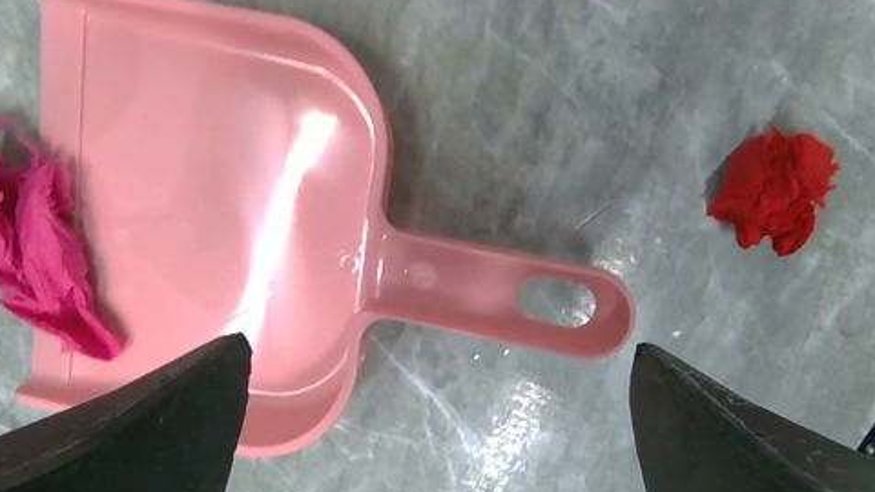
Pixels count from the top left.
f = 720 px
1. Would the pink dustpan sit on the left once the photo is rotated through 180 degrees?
no
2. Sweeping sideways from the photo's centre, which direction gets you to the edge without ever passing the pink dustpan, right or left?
right
